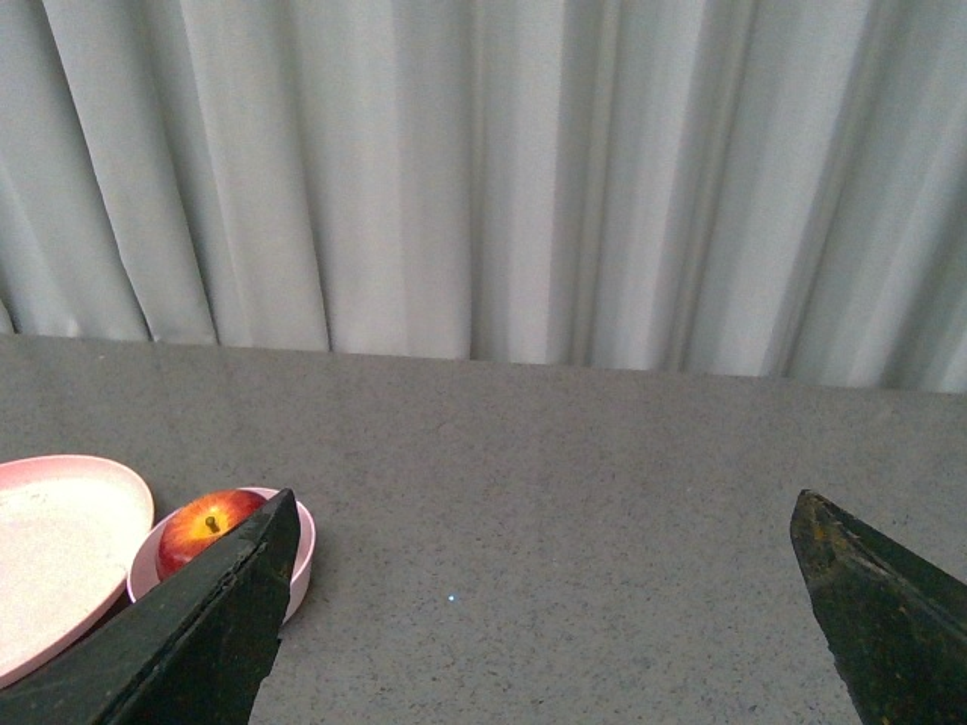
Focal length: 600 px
Query: Needed: the hand-frame displacement taking the fingertips to the apple at (213, 514). Use inches.
Result: left: 7.4, then down: 8.4, then forward: 8.7
